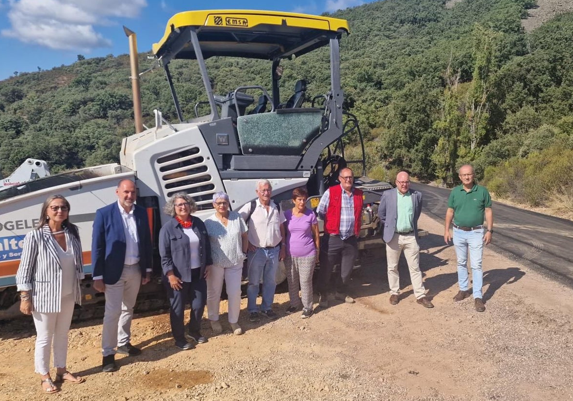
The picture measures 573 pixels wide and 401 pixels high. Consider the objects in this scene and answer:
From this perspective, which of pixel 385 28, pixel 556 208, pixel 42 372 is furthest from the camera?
pixel 385 28

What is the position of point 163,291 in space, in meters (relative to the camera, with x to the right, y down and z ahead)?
(-1.45, 1.07, 4.93)

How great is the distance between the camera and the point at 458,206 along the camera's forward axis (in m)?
5.01

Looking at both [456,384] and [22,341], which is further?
[22,341]

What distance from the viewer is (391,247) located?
16.7 feet

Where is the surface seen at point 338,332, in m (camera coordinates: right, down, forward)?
(0.55, 1.37, 4.36)

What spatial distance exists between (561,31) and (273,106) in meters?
44.3

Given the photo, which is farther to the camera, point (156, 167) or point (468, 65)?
point (468, 65)

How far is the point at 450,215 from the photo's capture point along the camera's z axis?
513cm

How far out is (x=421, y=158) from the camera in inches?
976

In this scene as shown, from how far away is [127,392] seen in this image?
3.28m

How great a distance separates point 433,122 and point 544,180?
12865 mm

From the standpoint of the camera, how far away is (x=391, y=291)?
5201 millimetres

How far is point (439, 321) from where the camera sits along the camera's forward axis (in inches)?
180

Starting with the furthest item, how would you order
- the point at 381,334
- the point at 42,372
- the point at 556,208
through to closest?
the point at 556,208 → the point at 381,334 → the point at 42,372

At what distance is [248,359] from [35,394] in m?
1.70

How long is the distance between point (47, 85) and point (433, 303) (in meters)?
78.3

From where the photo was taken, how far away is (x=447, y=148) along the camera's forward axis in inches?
871

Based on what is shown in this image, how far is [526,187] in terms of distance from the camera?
13084mm

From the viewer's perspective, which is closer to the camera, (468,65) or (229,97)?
(229,97)

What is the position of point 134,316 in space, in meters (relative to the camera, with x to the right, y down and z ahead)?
(-1.78, 1.35, 4.89)

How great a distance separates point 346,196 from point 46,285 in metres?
3.09

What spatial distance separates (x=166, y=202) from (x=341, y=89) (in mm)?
2592
